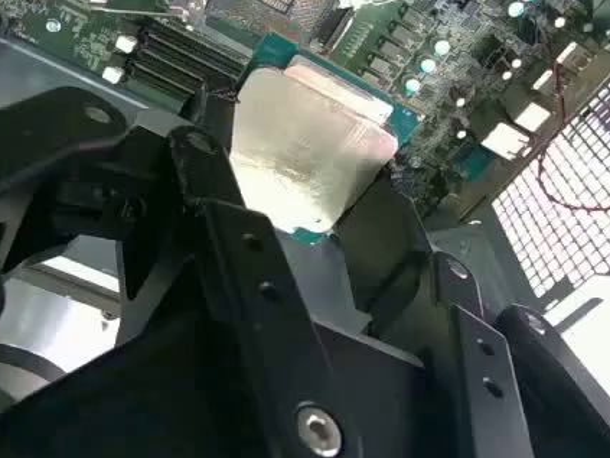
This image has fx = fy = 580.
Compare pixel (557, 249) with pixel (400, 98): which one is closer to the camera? pixel (557, 249)
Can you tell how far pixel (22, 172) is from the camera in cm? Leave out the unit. 7.7
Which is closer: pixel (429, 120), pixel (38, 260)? pixel (38, 260)
